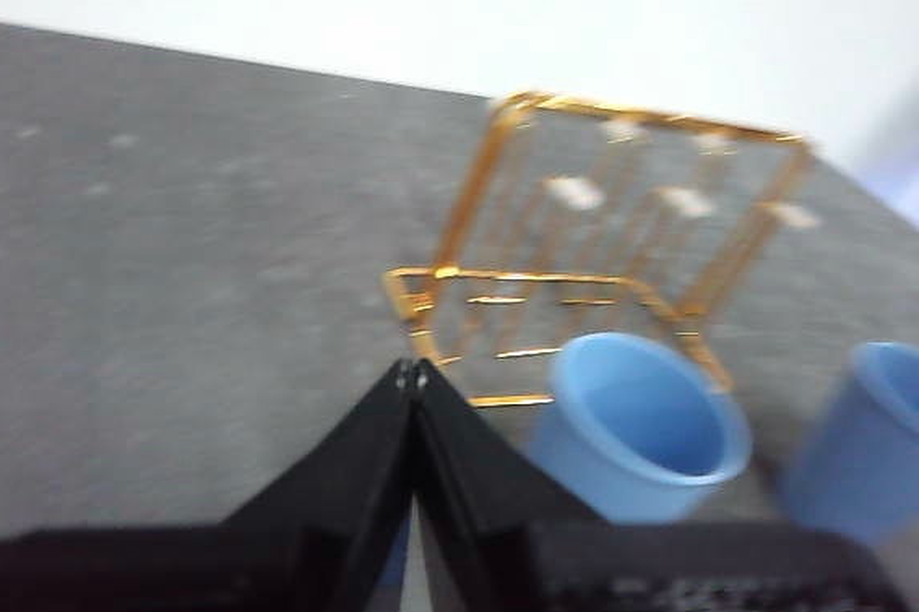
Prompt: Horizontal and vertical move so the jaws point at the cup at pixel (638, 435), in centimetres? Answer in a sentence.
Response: Move 11.1 cm to the right and 14.6 cm down to align with the cup at pixel (638, 435).

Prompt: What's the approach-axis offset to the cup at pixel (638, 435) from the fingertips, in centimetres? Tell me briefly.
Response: 18.8 cm.

